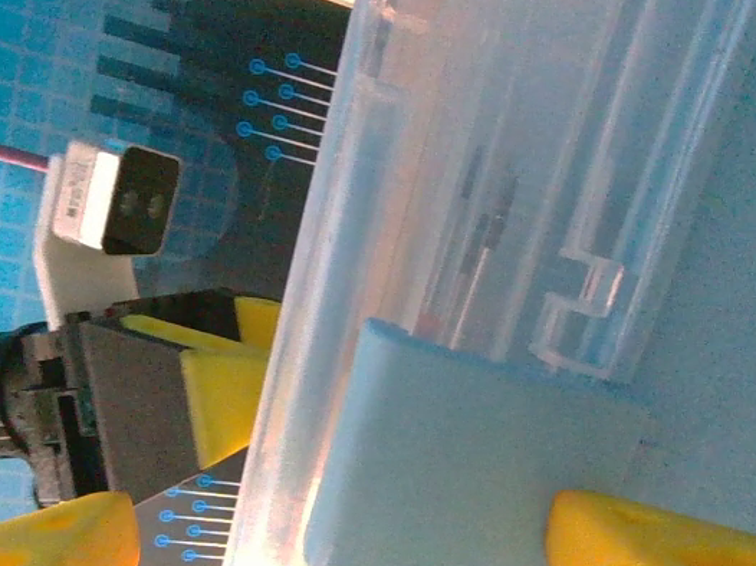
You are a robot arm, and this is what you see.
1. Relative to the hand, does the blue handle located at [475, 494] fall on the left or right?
right
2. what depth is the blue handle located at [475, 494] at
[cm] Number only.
9
